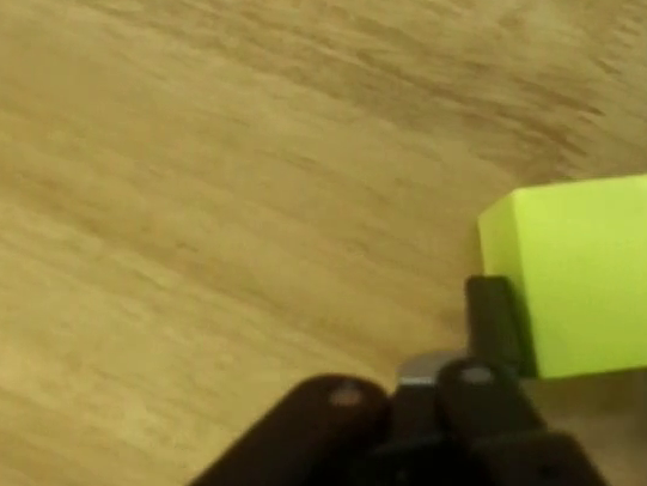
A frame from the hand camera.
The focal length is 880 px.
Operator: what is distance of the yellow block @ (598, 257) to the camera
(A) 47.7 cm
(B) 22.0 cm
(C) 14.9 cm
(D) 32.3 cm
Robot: C
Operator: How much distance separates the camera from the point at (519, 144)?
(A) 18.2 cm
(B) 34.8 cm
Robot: A
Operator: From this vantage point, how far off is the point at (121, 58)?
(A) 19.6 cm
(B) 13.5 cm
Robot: A
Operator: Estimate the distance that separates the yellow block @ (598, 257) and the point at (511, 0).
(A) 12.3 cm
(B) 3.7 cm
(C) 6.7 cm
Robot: C
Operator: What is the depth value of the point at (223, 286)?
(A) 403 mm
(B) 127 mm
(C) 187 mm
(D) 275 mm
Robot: C
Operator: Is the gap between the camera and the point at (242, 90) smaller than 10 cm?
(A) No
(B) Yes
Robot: A
